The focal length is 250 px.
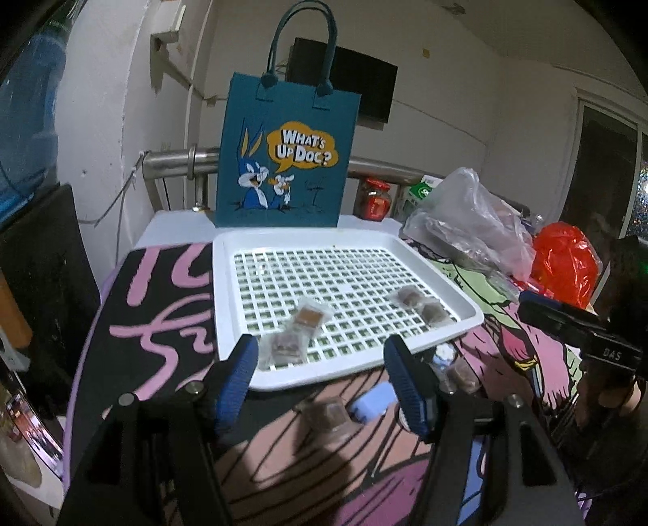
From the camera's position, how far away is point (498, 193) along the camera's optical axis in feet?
6.564

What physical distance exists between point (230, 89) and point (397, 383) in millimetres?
457

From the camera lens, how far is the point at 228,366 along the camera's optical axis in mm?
88

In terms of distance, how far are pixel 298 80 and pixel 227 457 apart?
1678 millimetres

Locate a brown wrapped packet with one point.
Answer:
(326,415)

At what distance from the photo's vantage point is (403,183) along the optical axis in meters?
0.662

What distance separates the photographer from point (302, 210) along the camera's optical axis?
496 mm

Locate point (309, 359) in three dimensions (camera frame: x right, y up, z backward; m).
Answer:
(-0.011, -0.077, -0.214)

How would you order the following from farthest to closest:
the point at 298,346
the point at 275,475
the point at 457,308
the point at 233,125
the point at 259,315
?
the point at 233,125 > the point at 457,308 > the point at 259,315 > the point at 298,346 > the point at 275,475

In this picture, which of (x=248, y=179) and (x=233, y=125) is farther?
(x=248, y=179)

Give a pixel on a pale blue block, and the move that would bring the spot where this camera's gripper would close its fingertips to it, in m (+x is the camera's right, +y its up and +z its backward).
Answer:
[375,399], offset (0.043, -0.064, -0.043)

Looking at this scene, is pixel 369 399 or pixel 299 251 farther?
pixel 299 251

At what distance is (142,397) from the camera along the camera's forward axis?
148 millimetres

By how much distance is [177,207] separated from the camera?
0.762m

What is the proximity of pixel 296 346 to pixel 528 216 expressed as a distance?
35.00 inches

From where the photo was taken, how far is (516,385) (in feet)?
0.708

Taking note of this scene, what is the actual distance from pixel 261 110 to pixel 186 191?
2.412 feet

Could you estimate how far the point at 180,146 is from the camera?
0.732m

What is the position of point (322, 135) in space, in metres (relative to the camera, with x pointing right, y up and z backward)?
(0.002, 0.268, -0.431)
